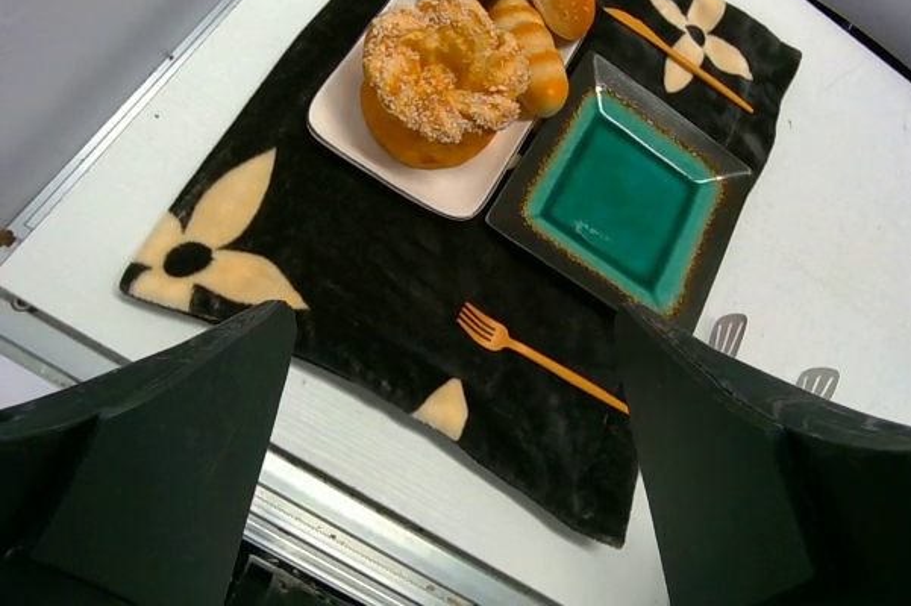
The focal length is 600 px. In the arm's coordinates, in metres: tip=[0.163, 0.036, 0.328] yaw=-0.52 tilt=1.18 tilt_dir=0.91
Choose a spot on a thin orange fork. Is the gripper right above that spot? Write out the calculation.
Thin orange fork: at (487, 332)
Spot straight below the gripper: (327, 381)
Gap right in the picture ≈ 0.117 m
Gap up in the picture ≈ 0.039 m
Picture right, in the arm's axes = (cos(yaw), sin(yaw)) = (cos(-0.52), sin(-0.52)) = (0.868, -0.497)
Picture up, in the arm's axes = (-sin(yaw), cos(yaw)) = (0.497, 0.868)
Move = gap right × picture right + gap up × picture up = 0.117 × (0.868, -0.497) + 0.039 × (0.497, 0.868) = (0.121, -0.024) m
Target = tip + move = (0.163, 0.036) + (0.121, -0.024) = (0.284, 0.012) m
Length of the move = √(0.121² + (-0.024)²) = 0.123 m
Lined up (within 0.02 m)? 0.123 ≥ 0.02, so no
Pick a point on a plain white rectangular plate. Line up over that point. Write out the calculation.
Plain white rectangular plate: at (457, 193)
Spot straight below the gripper: (327, 381)
Gap right in the picture ≈ 0.087 m
Gap up in the picture ≈ 0.146 m
Picture right, in the arm's axes = (cos(yaw), sin(yaw)) = (cos(-0.52), sin(-0.52)) = (0.868, -0.497)
Picture up, in the arm's axes = (-sin(yaw), cos(yaw)) = (0.497, 0.868)
Move = gap right × picture right + gap up × picture up = 0.087 × (0.868, -0.497) + 0.146 × (0.497, 0.868) = (0.148, 0.083) m
Target = tip + move = (0.163, 0.036) + (0.148, 0.083) = (0.311, 0.119) m
Length of the move = √(0.148² + 0.083²) = 0.170 m
Lined up before moving (within 0.02 m)? 0.170 ≥ 0.02, so no
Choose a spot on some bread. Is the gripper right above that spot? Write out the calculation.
Bread: at (513, 15)
Spot straight below the gripper: (327, 381)
Gap right in the picture ≈ 0.124 m
Gap up in the picture ≈ 0.300 m
Picture right, in the arm's axes = (cos(yaw), sin(yaw)) = (cos(-0.52), sin(-0.52)) = (0.868, -0.497)
Picture up, in the arm's axes = (-sin(yaw), cos(yaw)) = (0.497, 0.868)
Move = gap right × picture right + gap up × picture up = 0.124 × (0.868, -0.497) + 0.300 × (0.497, 0.868) = (0.257, 0.199) m
Target = tip + move = (0.163, 0.036) + (0.257, 0.199) = (0.420, 0.235) m
Length of the move = √(0.257² + 0.199²) = 0.325 m
Lined up (within 0.02 m)? 0.325 ≥ 0.02, so no
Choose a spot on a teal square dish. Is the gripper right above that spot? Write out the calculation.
Teal square dish: at (622, 196)
Spot straight below the gripper: (327, 381)
Gap right in the picture ≈ 0.246 m
Gap up in the picture ≈ 0.168 m
Picture right, in the arm's axes = (cos(yaw), sin(yaw)) = (cos(-0.52), sin(-0.52)) = (0.868, -0.497)
Picture up, in the arm's axes = (-sin(yaw), cos(yaw)) = (0.497, 0.868)
Move = gap right × picture right + gap up × picture up = 0.246 × (0.868, -0.497) + 0.168 × (0.497, 0.868) = (0.297, 0.024) m
Target = tip + move = (0.163, 0.036) + (0.297, 0.024) = (0.460, 0.060) m
Length of the move = √(0.297² + 0.024²) = 0.298 m
Lined up (within 0.02 m)? 0.298 ≥ 0.02, so no
